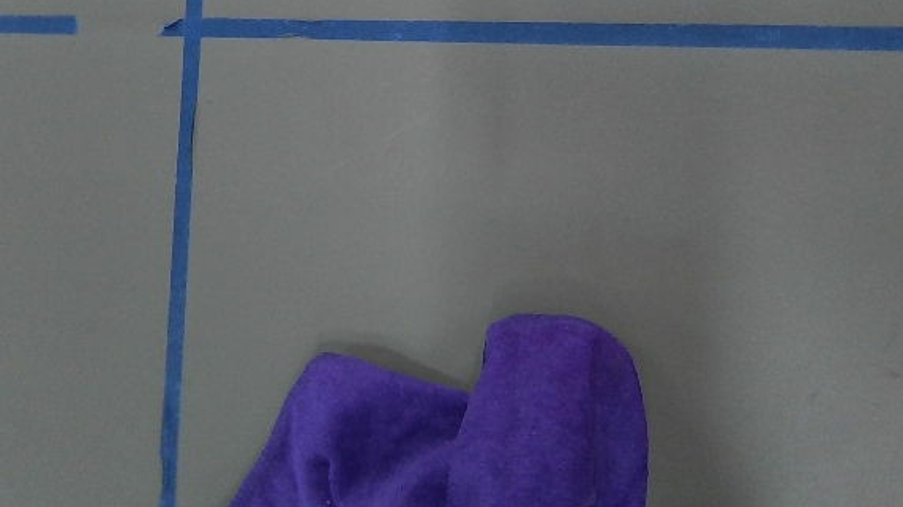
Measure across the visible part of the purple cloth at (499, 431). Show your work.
Physical size: about 17.8 cm
Edge pixels: (273, 431), (646, 431)
Size in the image = 646 - 273 = 373 px
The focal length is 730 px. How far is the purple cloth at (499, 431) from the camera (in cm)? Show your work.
Distance from the camera = focal length * physical size / size in the image = 730 * 17.8 / 373 = 34.8 cm
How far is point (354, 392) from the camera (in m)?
0.33
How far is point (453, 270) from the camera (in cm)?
34.2
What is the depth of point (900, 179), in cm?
29.8
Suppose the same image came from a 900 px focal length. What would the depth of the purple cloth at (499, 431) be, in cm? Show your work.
Distance from the camera = focal length * physical size / size in the image = 900 * 17.8 / 373 = 42.9 cm
